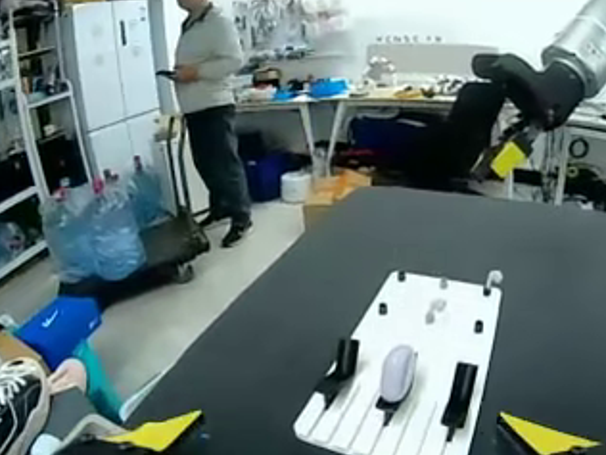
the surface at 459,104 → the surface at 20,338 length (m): 2.25
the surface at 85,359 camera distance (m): 1.14
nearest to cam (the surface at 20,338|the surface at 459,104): surface at 20,338
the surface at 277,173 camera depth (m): 3.12
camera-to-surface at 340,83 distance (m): 3.02
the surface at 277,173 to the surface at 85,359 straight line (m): 2.21
